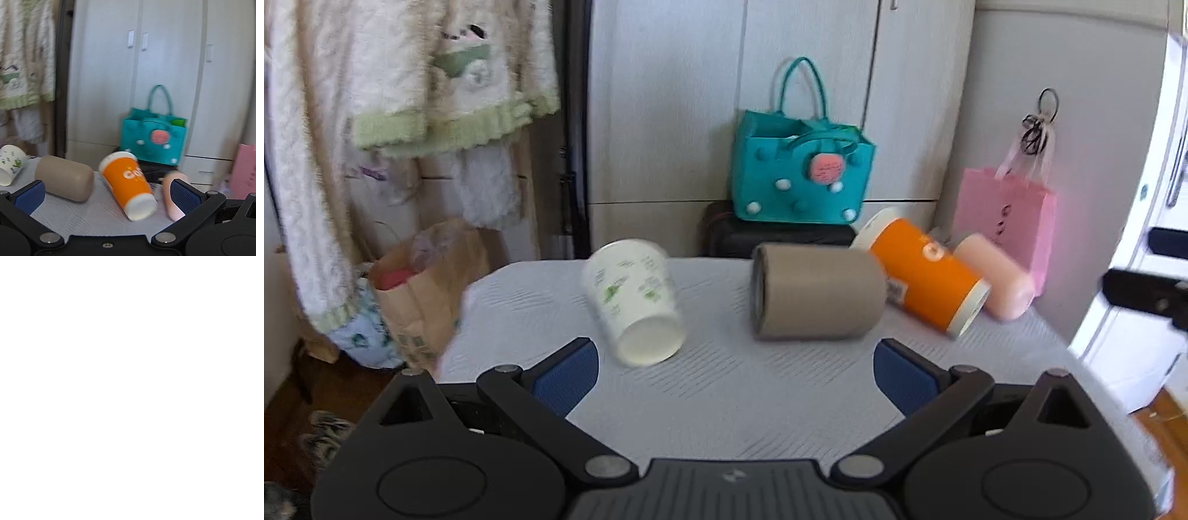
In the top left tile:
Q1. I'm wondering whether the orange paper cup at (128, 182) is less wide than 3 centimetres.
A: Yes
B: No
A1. B

